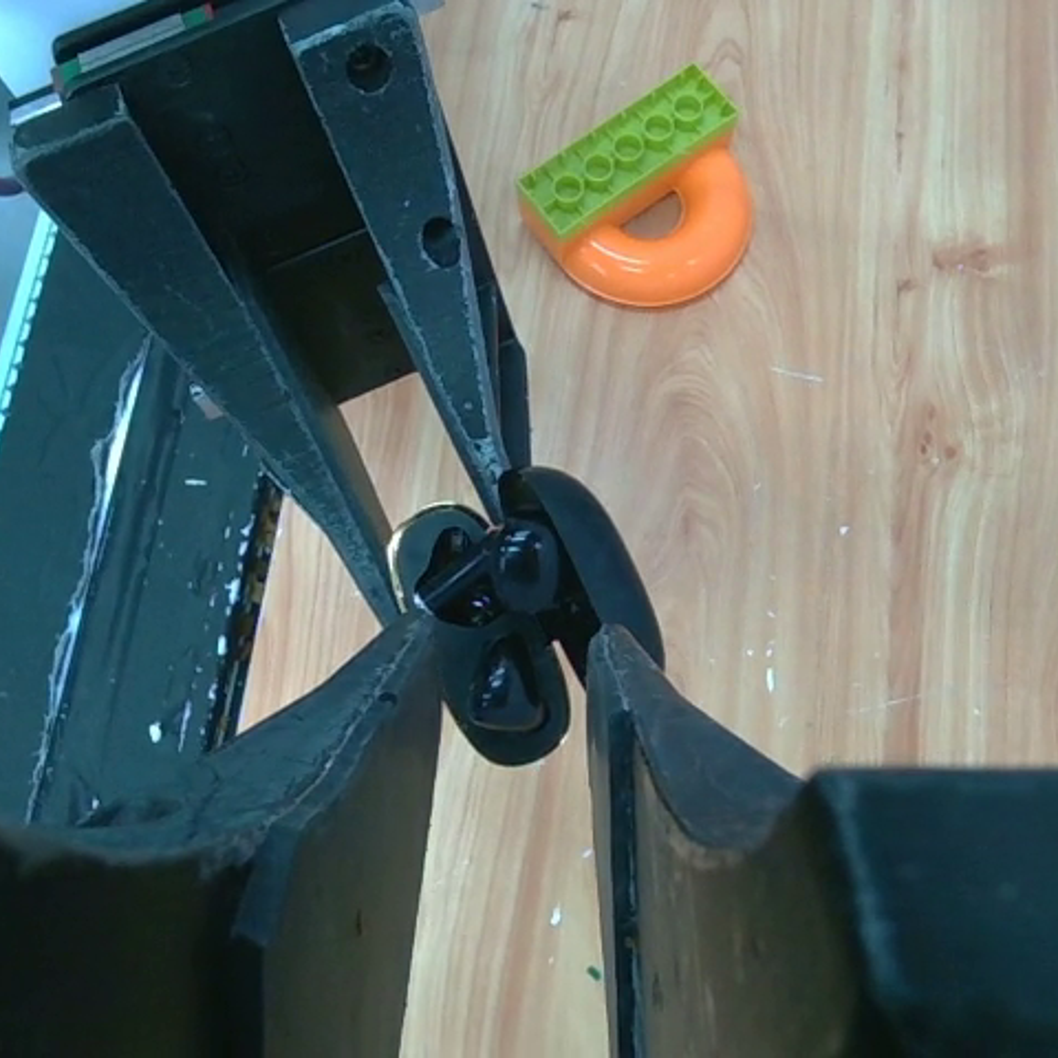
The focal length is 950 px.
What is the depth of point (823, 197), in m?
0.429
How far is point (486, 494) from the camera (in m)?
0.186
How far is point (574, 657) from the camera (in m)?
0.176
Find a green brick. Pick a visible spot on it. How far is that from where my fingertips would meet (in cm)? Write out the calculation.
Where the fingertips would meet: pixel (510, 638), depth ≈ 14.9 cm
Green brick: pixel (684, 115), depth ≈ 40.9 cm
Forward = object depth - fingertip depth = 40.9 - 14.9 = 26.0 cm
Right of the fingertips ≈ 6.5 cm
Down from the fingertips ≈ -19.5 cm
Total distance = sqrt(forward^2 + right^2 + down^2) = sqrt(26.0^2 + 6.5^2 + (-19.5)^2) = 33.1 cm
